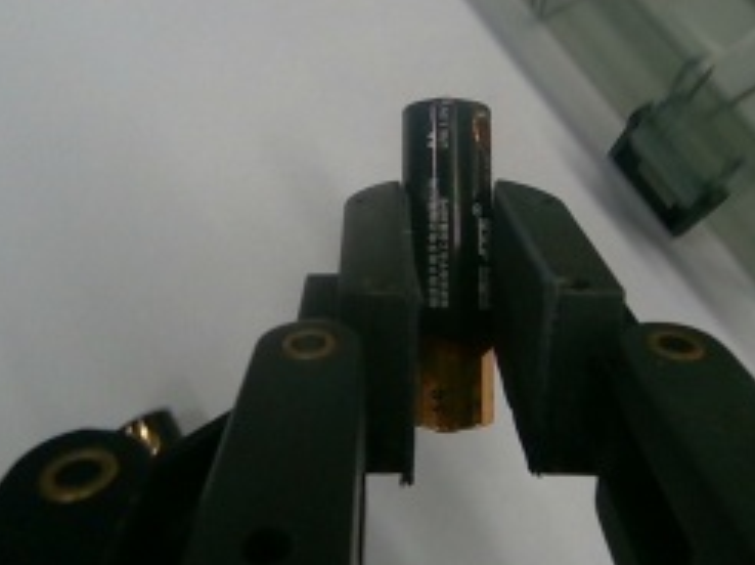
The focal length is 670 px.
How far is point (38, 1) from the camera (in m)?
0.206
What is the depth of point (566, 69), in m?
0.184
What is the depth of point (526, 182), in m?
0.174
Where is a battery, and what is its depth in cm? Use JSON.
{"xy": [446, 124], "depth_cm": 10.3}
